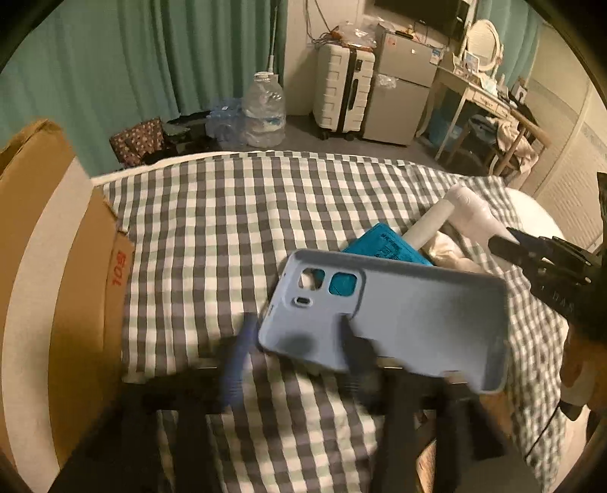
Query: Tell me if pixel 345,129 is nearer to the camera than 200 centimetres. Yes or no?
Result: yes
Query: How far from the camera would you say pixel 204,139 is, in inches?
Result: That's 45.6 inches.
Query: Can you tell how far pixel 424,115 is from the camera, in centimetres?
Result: Looks like 137.6 centimetres.
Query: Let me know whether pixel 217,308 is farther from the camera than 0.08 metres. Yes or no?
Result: yes
